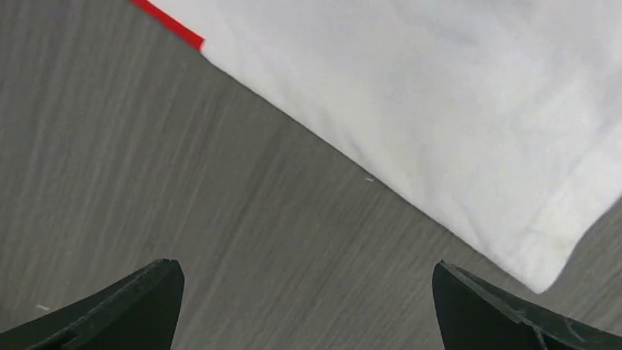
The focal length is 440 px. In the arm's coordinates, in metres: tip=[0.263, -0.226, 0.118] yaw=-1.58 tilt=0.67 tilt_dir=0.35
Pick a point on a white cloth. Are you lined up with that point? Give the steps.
White cloth: at (492, 79)
Spot straight below the gripper: (358, 204)
Error right in the image ≈ 0.064 m
Error up in the image ≈ 0.066 m
Image right, in the arm's axes = (cos(yaw), sin(yaw)) = (cos(-1.58), sin(-1.58)) = (-0.009, -1.000)
Image up, in the arm's axes = (-sin(yaw), cos(yaw)) = (1.000, -0.009)
Move = error right × image right + error up × image up = 0.064 × (-0.009, -1.000) + 0.066 × (1.000, -0.009) = (0.065, -0.065) m
Target = tip + move = (0.263, -0.226) + (0.065, -0.065) = (0.328, -0.291) m
Distance to move = √(0.065² + (-0.065)²) = 0.092 m
Lined up (within 0.02 m)? 0.092 ≥ 0.02, so no
